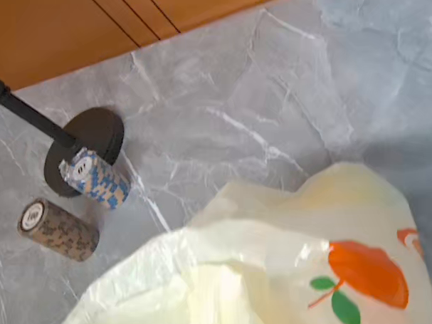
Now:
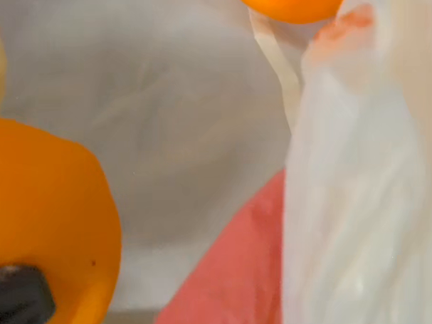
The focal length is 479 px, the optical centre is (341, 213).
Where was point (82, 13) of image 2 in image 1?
out of view
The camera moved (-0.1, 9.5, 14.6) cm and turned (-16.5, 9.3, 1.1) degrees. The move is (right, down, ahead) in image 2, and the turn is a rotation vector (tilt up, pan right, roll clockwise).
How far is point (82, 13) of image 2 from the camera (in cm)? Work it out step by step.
Same point in image 1: out of view, so can't triangulate
Estimated depth ≈ 24.1 cm
